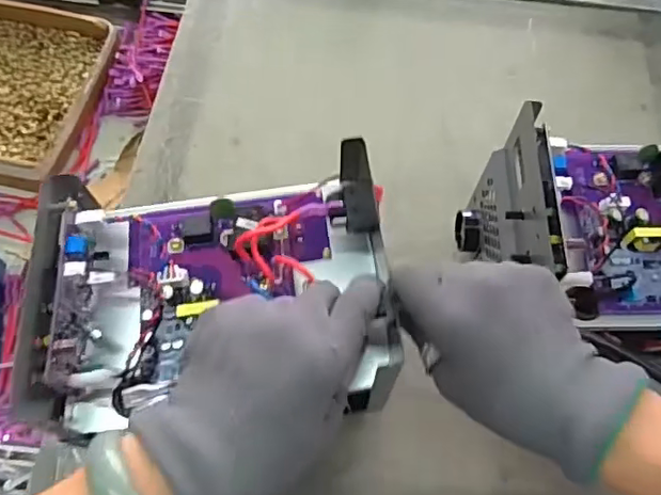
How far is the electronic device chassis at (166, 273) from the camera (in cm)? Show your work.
Edges: (17, 318), (387, 271)
Real span ≈ 23.7 cm
Span in pixels = √((387 − 17)² + (318 − 271)²) = 373 px
Focal length ≈ 600 px
Depth = focal length × real span ÷ span in pixels = 600 × 23.7 ÷ 373 = 38.1 cm
